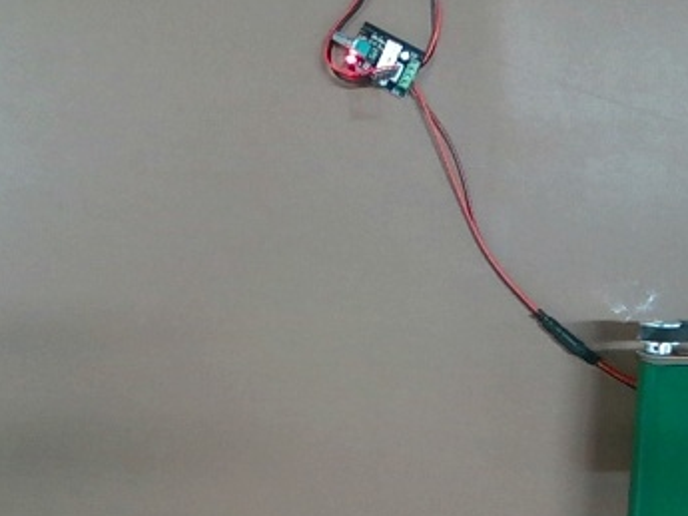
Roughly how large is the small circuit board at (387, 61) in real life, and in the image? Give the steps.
Physical span ≈ 4.9 cm
Edge pixels: (352, 44), (414, 75)
Apparent span = sqrt((414 - 352)^2 + (75 - 44)^2) = 69 px
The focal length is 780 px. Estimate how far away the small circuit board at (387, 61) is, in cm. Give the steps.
Depth = focal length * physical span / apparent span = 780 * 4.9 / 69 = 55.4 cm
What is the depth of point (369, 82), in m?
0.556
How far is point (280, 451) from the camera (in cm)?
59.5
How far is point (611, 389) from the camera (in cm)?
58.5
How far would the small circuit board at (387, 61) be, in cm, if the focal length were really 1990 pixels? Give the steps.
Depth = focal length * physical span / apparent span = 1990 * 4.9 / 69 = 141.3 cm
